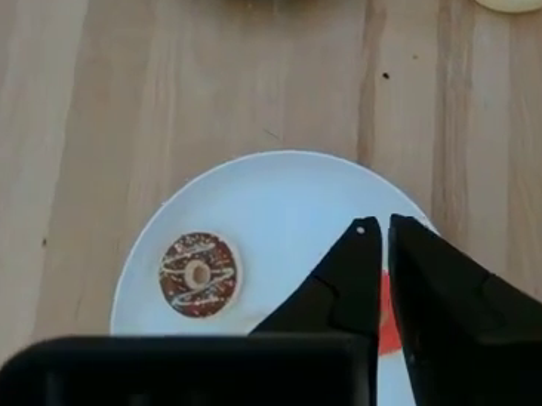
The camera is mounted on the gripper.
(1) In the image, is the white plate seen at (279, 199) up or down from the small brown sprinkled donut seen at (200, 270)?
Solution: Up
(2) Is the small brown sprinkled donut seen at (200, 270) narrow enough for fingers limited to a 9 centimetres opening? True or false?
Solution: True
